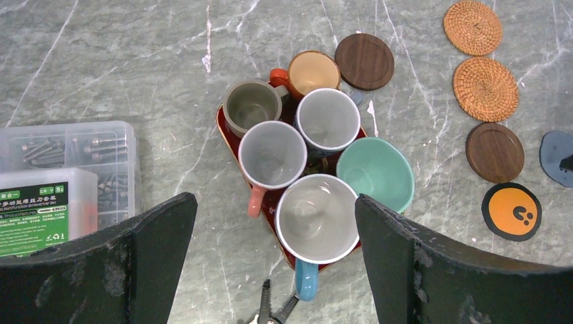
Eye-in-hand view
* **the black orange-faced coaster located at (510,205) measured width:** 8.8 cm
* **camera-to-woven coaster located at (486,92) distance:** 44.0 cm
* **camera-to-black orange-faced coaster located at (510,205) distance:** 41.0 cm
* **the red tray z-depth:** 38.3 cm
